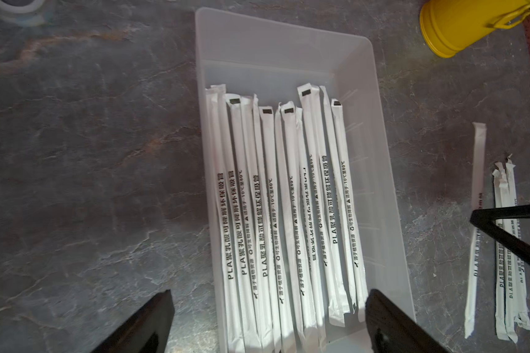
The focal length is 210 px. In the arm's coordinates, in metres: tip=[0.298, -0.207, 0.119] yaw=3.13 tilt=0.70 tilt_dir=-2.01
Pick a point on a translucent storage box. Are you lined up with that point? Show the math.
Translucent storage box: pixel (264, 57)
Where the gripper would land, going straight down: (231, 260)
Error right in the picture ~ 0.029 m
Error up in the picture ~ 0.192 m
Picture right, in the arm's axes = (cos(yaw), sin(yaw)) = (cos(3.13), sin(3.13)) = (-1.000, 0.012)
Picture up, in the arm's axes = (-sin(yaw), cos(yaw)) = (-0.012, -1.000)
Move = error right * picture right + error up * picture up = 0.029 * (-1.000, 0.012) + 0.192 * (-0.012, -1.000) = (-0.031, -0.192) m
Goal = tip + move = (0.298, -0.207) + (-0.031, -0.192) = (0.267, -0.399) m
Distance to move = sqrt((-0.031)**2 + (-0.192)**2) = 0.194 m
Lined up (within 0.02 m)? 0.194 >= 0.02, so no
